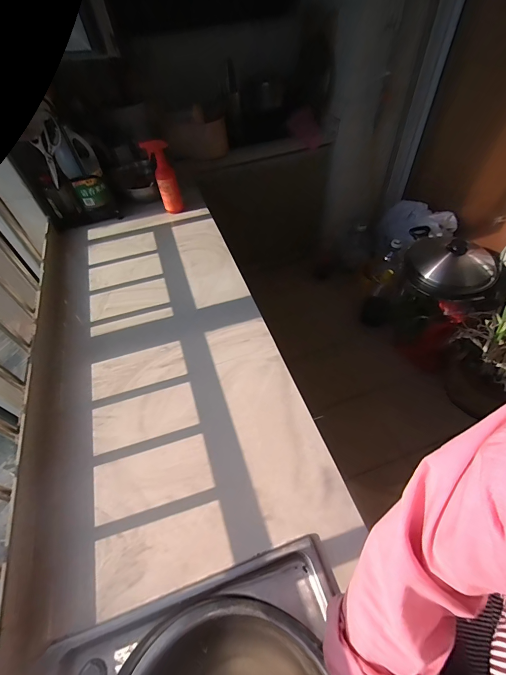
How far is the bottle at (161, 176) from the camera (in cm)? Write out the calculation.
Edge pixels: (151, 140), (180, 213)
Actual size ~ 26.6 cm
Size in the image = sqrt((180 - 151)**2 + (213 - 140)**2) = 79 px
Focal length ~ 310 px
Depth = focal length * actual size / size in the image = 310 * 26.6 / 79 = 104.4 cm
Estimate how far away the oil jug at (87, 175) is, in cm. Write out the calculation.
Edge pixels: (58, 125), (109, 218)
Actual size ~ 36.3 cm
Size in the image = sqrt((109 - 58)**2 + (218 - 125)**2) = 106 px
Depth = focal length * actual size / size in the image = 310 * 36.3 / 106 = 106.2 cm
